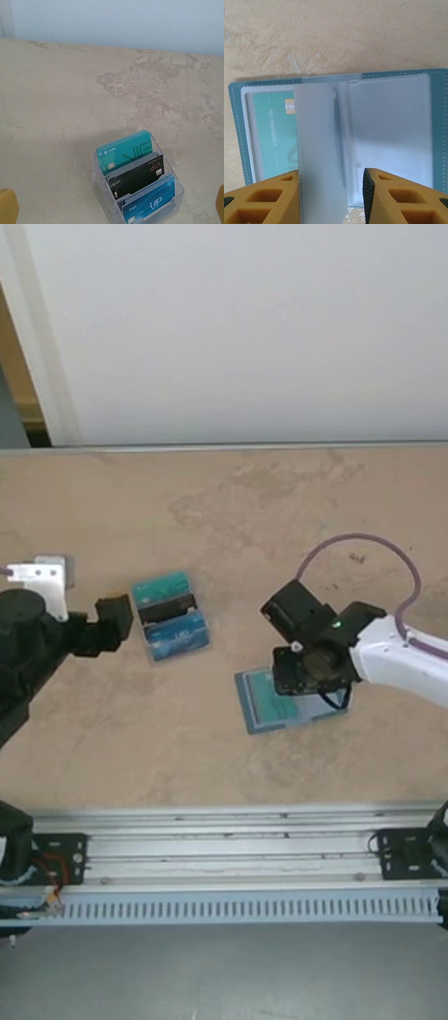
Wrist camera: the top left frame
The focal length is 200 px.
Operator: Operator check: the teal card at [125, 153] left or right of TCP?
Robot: right
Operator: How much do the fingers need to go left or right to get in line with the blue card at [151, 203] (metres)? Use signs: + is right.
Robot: 0.051
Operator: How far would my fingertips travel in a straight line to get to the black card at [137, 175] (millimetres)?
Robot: 190
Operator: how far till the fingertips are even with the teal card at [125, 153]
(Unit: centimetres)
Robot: 17.1
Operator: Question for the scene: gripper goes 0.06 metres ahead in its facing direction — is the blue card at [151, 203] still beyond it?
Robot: Yes.
